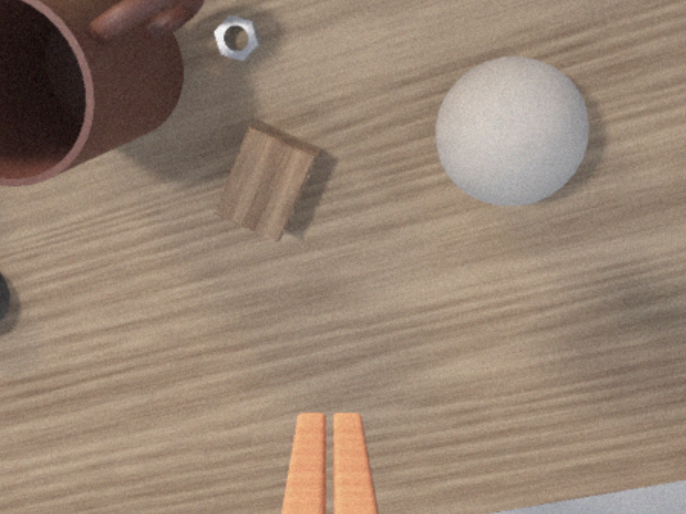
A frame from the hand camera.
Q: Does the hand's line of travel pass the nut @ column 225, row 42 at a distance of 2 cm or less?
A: nope
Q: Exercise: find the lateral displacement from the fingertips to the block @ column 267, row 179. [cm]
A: It comes to 3.0 cm to the left.
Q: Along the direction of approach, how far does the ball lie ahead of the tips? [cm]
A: 18.5 cm or so.
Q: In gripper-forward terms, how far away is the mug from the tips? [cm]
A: It's 26.4 cm.
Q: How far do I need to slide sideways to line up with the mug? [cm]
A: Something like 14.7 cm to the left.
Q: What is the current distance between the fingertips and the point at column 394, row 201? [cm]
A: About 26.1 cm.
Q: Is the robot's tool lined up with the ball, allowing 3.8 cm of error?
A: nope
